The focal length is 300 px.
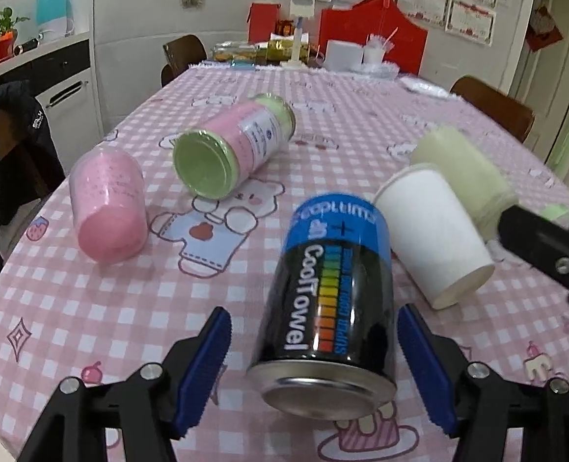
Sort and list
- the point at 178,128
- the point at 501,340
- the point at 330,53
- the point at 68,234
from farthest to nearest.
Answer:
the point at 330,53
the point at 178,128
the point at 68,234
the point at 501,340

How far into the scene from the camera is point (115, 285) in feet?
0.612

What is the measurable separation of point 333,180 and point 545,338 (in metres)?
0.255

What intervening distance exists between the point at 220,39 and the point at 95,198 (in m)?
1.228

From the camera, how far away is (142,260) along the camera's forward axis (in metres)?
0.206

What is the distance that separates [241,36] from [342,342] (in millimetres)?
1334

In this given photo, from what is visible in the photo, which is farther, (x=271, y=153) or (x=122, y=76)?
(x=122, y=76)

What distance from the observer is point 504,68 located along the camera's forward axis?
1093mm

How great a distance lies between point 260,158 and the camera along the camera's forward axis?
26.9 cm

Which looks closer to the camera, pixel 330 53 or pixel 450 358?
pixel 450 358

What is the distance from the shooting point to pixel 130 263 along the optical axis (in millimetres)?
203

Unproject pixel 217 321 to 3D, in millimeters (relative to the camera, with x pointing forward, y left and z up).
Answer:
(104, 25, -33)

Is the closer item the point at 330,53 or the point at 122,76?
the point at 330,53

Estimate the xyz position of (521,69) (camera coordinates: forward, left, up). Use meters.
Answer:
(1.531, -1.771, 1.262)

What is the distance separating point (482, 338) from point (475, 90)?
1.057 m

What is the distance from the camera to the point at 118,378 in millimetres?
138

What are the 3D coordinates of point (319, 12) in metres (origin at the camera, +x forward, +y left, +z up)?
(1.018, -0.123, 0.917)

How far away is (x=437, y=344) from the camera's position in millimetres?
85

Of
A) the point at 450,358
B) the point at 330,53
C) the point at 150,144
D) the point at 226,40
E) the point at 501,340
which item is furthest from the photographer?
the point at 226,40

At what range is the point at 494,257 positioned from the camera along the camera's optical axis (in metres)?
0.234

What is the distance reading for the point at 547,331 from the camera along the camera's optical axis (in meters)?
0.169

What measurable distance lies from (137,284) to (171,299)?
2.9 centimetres

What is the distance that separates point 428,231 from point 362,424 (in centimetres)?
12.4
